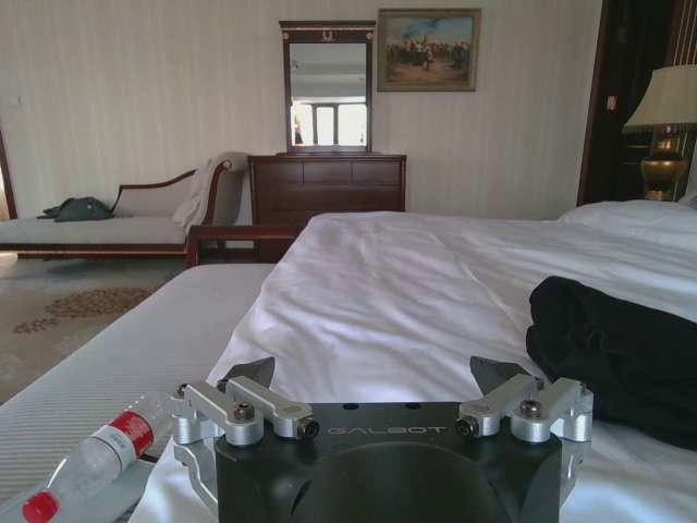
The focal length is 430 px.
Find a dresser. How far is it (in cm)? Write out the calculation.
Location: (296, 187)
Endpoints: (252, 189), (404, 187)
Apparent span = √((404 − 252)² + (189 − 187)²) = 152 px
Actual span ≈ 113.4 cm
Distance = focal length × actual span ÷ apparent span = 430 × 113.4 ÷ 152 = 320.8 cm
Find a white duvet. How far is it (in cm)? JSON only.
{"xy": [376, 309], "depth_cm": 67.8}
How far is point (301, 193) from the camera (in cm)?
320.9
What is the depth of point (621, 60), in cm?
331.4
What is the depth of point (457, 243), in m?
1.172
